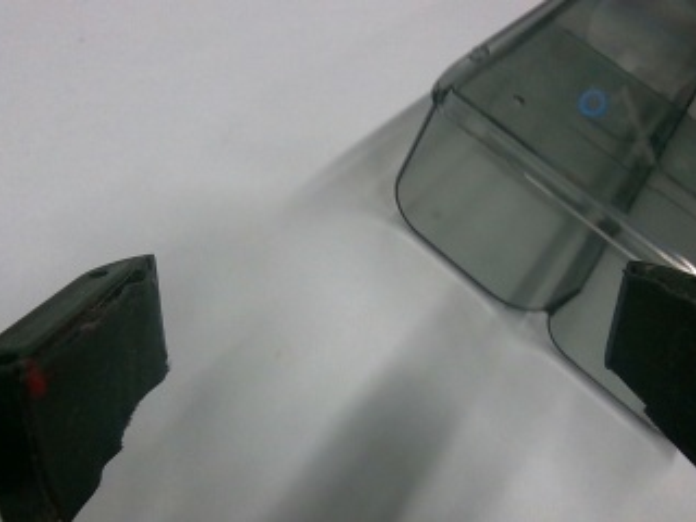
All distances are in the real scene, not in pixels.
### For the log: distance between point [96, 418] and point [553, 438]?
approximately 11.7 cm

### Seen from the camera, which is farther off, point [96, 418] or point [433, 414]?
point [433, 414]

### How far back from the lens is point [499, 338]?
approximately 14.4 cm

